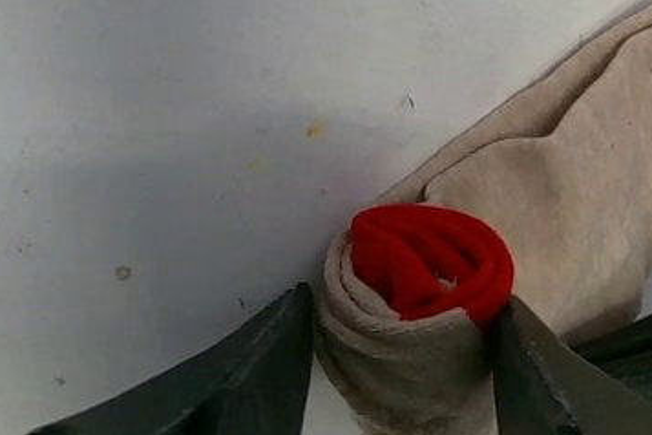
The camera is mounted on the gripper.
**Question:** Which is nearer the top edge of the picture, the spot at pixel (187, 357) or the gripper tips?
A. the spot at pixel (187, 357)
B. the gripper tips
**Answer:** B

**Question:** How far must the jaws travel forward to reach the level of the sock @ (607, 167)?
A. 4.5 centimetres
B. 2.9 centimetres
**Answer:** A

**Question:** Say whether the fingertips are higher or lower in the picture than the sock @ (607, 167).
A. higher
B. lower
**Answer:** B

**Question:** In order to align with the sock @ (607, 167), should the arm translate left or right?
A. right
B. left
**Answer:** A

